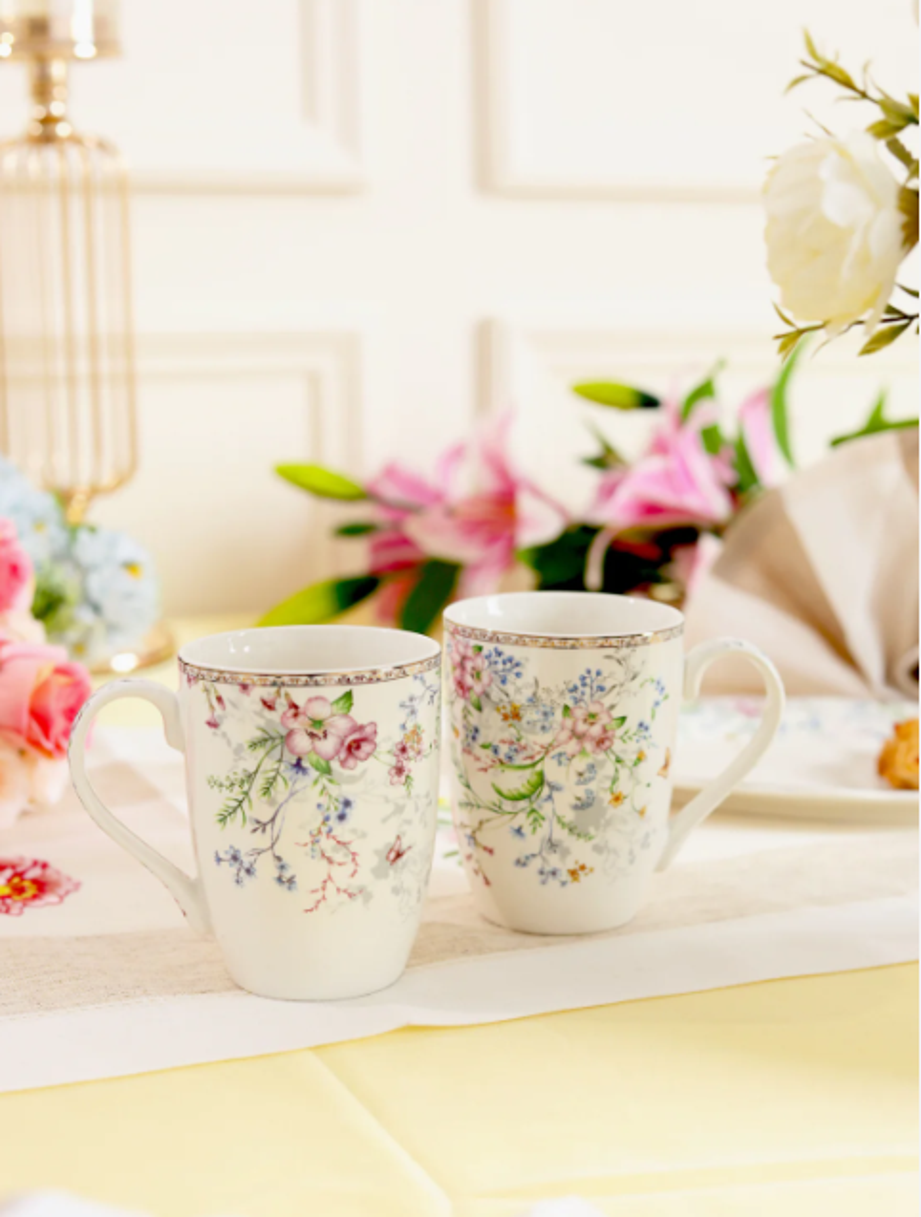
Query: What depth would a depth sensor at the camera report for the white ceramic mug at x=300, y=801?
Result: The camera is 27.5 inches from the white ceramic mug at x=300, y=801.
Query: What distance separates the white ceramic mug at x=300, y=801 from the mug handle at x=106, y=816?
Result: Roughly 3.1 inches in a straight line.
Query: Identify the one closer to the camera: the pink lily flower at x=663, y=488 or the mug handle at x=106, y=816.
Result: The mug handle is closer to the camera.
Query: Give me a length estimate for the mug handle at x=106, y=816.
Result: I'd say 3.5 inches.
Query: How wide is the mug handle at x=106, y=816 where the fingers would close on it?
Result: I'd say 1.5 inches.
